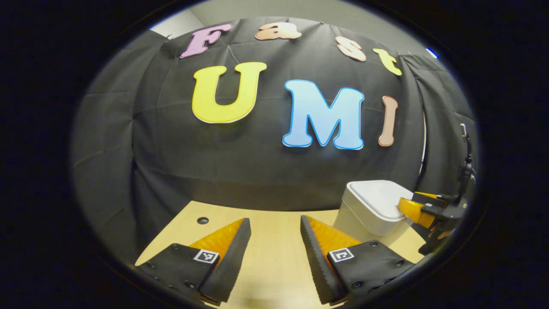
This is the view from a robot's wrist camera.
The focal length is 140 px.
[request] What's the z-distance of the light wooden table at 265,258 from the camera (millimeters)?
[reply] 358 mm
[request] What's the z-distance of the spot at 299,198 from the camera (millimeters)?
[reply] 617 mm
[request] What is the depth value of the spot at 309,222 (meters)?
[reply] 0.129 m
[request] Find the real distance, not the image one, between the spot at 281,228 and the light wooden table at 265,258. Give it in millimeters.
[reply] 184 mm
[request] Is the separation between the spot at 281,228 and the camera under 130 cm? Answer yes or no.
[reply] yes
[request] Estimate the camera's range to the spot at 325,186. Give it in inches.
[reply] 23.4 in
